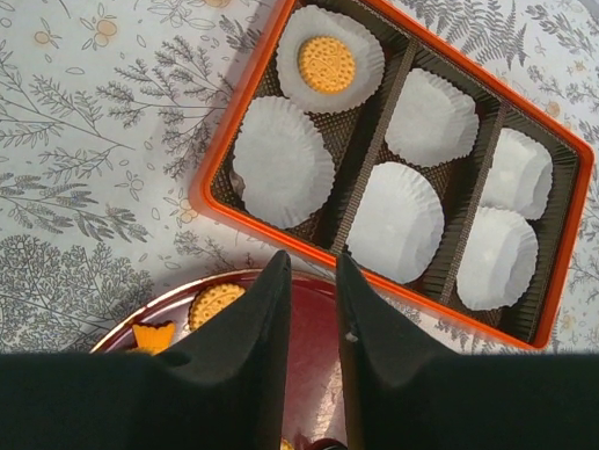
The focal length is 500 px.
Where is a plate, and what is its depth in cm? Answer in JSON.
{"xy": [314, 425], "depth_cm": 38.7}
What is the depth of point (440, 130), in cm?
43.6
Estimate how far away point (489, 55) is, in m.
0.501
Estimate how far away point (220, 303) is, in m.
0.355
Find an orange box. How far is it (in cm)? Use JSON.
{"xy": [519, 324], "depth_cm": 44.6}
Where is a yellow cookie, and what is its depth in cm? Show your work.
Pixel: (328, 66)
Opposite edges: (327, 36), (327, 93)
Size in the image = 93 − 36 = 57 px
Real size ≈ 4.7 cm
Depth = focal length × real size / size in the image = 500 × 4.7 / 57 = 41.2 cm
